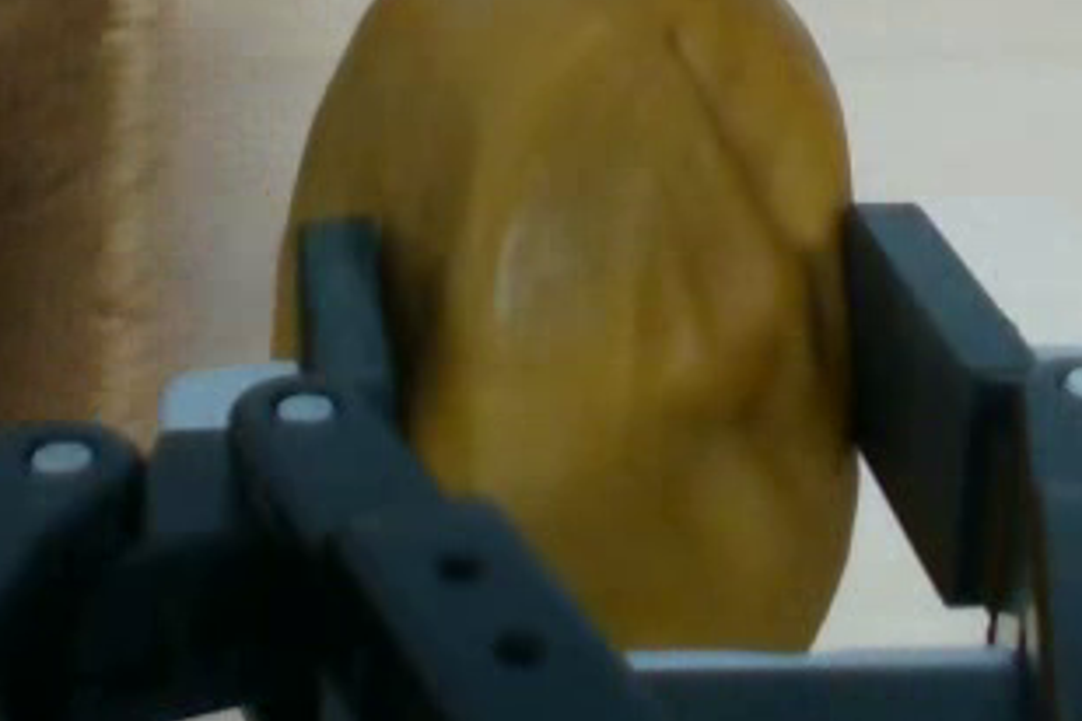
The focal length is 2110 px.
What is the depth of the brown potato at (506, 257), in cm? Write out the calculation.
Physical span ≈ 5.0 cm
Edges: (281, 257), (842, 257)
Span in pixels = 842 − 281 = 561 px
Distance = focal length × physical span / span in pixels = 2110 × 5.0 / 561 = 18.8 cm
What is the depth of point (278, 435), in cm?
14.4
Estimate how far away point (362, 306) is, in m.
0.178
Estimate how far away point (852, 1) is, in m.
0.389
